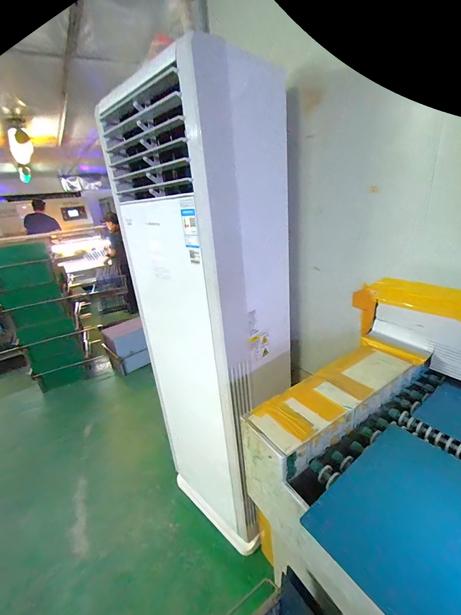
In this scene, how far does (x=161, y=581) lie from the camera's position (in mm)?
1258

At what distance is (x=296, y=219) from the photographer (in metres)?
1.03

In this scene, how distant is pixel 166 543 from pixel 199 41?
1.89 metres

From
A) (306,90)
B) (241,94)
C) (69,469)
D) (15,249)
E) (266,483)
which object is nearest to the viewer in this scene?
(266,483)

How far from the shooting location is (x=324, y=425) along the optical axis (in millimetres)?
612

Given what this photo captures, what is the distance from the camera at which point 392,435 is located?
2.121 ft

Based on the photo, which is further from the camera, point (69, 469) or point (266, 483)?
point (69, 469)

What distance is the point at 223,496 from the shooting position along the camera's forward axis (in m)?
1.38

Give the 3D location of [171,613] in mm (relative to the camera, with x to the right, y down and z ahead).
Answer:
(-249, 1301, 1184)

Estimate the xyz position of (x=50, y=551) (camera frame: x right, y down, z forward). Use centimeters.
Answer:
(-86.8, 118.0, 134.5)

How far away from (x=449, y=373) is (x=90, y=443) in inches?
86.93

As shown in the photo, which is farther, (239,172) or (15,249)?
(15,249)

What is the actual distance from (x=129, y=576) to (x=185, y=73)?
1877mm

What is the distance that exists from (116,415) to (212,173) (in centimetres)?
208.0

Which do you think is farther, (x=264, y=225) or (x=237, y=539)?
(x=237, y=539)

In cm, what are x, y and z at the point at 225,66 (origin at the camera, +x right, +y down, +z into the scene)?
(-1.3, -58.2, 67.3)

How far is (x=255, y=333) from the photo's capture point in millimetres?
988

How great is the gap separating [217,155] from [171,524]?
164.9 cm

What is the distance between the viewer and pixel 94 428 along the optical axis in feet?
7.01

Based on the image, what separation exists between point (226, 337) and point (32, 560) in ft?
4.84

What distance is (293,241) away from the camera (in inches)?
42.52

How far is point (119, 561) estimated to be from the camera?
4.191ft

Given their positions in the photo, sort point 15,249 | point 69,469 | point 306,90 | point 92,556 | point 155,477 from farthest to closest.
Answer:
point 15,249 → point 69,469 → point 155,477 → point 92,556 → point 306,90
